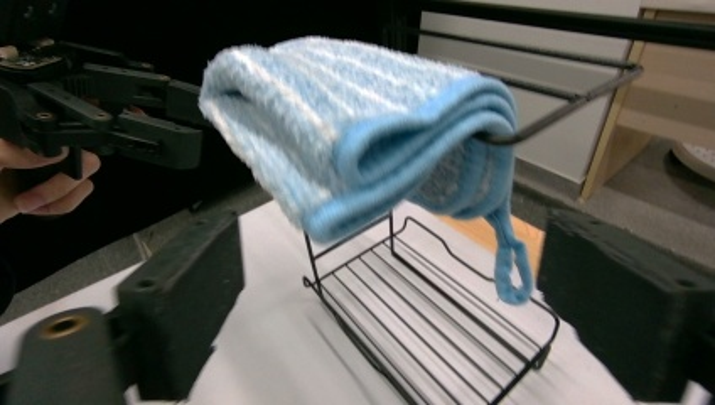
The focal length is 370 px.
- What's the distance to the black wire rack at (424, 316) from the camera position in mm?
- 381 mm
